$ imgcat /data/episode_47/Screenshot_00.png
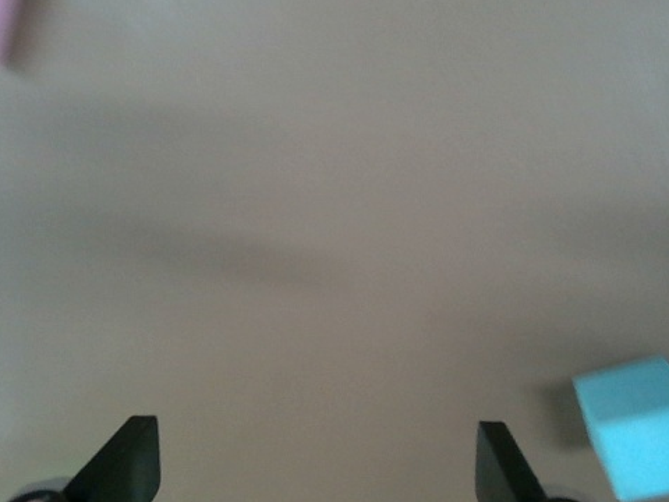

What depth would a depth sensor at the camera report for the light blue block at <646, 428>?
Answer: approximately 0.326 meters
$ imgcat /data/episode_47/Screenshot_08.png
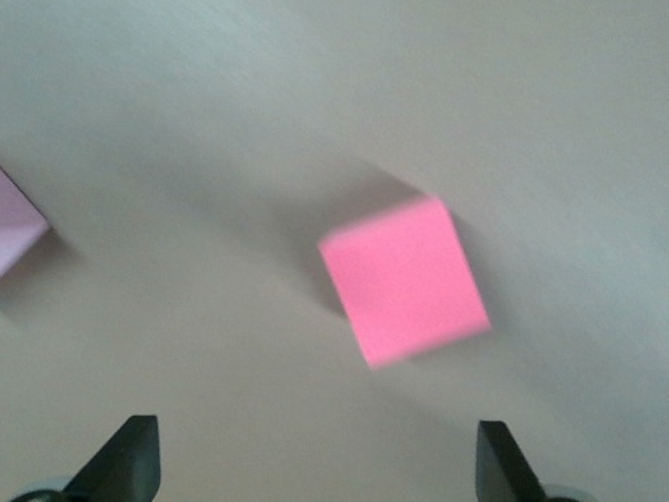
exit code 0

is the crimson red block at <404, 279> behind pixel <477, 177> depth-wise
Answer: no
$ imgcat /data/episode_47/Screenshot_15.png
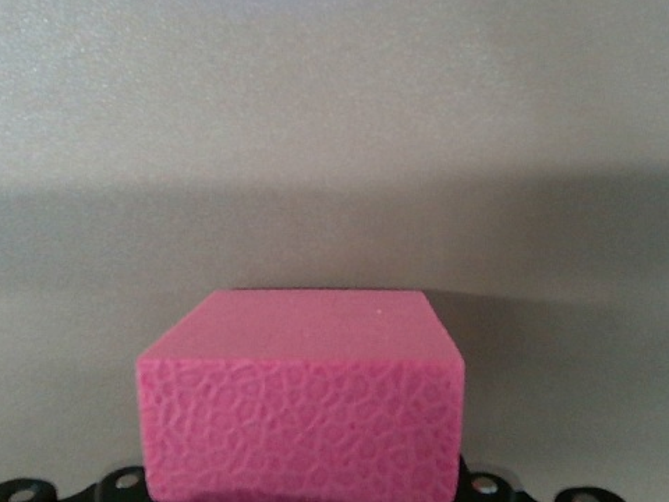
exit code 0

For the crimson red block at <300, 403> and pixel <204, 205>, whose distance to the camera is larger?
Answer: pixel <204, 205>
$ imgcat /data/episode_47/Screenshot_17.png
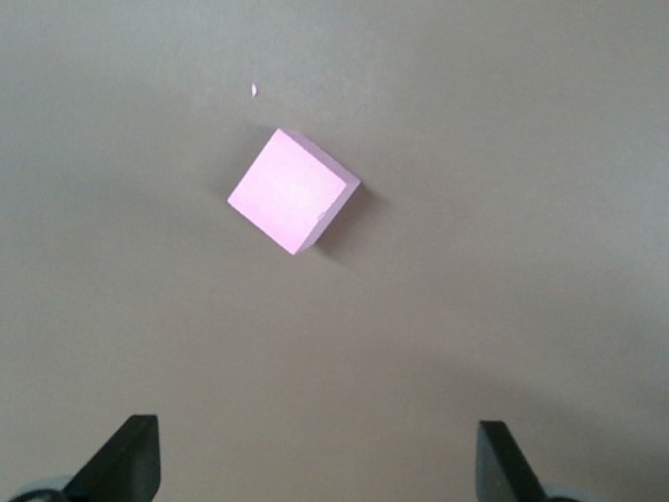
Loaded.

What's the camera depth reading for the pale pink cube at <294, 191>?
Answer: approximately 0.365 meters
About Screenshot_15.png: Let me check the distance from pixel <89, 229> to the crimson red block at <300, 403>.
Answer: approximately 0.095 meters
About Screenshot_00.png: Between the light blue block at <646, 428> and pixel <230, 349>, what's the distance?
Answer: approximately 0.291 meters
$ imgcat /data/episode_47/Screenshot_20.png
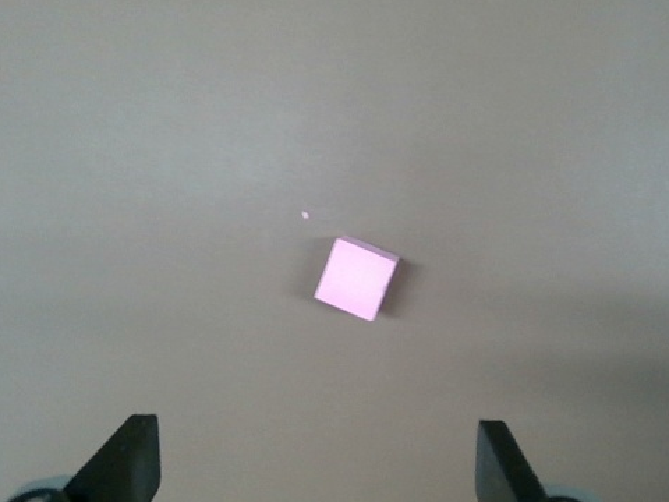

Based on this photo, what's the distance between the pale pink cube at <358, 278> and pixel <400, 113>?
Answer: approximately 0.180 meters
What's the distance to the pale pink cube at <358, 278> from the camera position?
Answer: approximately 0.520 meters
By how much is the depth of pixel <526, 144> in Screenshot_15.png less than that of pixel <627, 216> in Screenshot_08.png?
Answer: 0.143 meters
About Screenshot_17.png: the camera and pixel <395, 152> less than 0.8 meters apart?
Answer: yes
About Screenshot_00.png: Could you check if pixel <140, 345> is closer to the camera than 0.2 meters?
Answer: no
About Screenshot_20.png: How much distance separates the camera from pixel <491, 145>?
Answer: approximately 0.550 meters
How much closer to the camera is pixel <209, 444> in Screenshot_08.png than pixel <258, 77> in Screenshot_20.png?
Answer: 0.247 meters
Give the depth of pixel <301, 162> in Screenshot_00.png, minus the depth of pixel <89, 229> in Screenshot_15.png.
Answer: 0.214 meters
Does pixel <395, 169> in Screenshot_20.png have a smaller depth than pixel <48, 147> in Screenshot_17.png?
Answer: no
